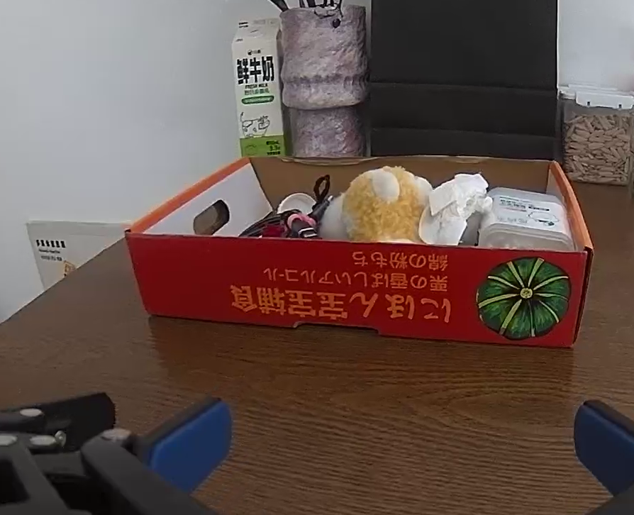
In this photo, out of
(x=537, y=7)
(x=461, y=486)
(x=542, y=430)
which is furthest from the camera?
(x=537, y=7)

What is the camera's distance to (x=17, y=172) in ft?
4.05

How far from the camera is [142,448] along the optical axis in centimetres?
9.3

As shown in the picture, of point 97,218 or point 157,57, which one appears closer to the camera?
point 157,57

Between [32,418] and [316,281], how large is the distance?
23.3 centimetres

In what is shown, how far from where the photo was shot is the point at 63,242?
1.25 m

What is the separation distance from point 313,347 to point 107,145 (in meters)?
0.91

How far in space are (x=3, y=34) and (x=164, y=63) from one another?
1.848 ft

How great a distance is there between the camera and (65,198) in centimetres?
119.6

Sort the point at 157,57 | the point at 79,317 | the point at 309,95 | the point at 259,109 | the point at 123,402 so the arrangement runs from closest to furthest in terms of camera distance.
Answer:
the point at 123,402 → the point at 79,317 → the point at 309,95 → the point at 259,109 → the point at 157,57

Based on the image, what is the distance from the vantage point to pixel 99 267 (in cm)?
52.7

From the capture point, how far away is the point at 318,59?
709 millimetres

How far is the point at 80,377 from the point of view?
0.35 meters

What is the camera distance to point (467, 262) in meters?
0.31

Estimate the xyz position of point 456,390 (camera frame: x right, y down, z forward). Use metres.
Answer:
(0.081, 0.078, 0.296)

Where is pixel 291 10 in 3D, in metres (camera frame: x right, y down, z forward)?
(-0.047, -0.350, 0.697)

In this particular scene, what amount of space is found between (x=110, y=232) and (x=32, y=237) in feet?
1.09

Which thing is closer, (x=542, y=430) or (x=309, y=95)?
(x=542, y=430)

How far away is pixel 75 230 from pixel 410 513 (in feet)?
3.95

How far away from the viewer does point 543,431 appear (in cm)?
25.3

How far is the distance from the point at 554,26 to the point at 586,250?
16.73 inches

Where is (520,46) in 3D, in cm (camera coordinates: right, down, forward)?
(25.2, -27.6, 60.5)

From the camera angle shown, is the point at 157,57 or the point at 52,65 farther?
the point at 52,65
